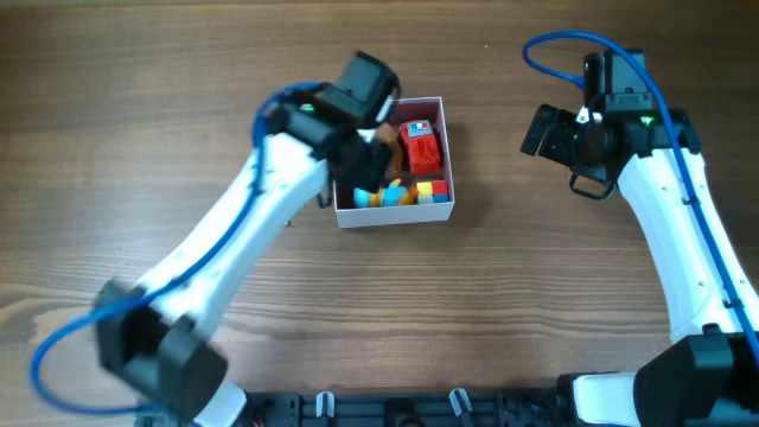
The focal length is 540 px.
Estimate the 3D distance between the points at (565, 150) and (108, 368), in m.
0.569
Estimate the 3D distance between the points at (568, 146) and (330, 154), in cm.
34.0
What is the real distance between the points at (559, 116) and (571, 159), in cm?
5.8
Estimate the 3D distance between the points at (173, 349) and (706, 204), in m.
0.455
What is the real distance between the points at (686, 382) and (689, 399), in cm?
1.7
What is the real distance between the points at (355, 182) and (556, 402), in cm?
38.8
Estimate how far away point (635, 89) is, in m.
0.573
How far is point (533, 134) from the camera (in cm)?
72.1
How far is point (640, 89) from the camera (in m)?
0.573
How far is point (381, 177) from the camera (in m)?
0.694
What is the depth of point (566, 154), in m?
0.699
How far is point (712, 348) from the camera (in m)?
0.399
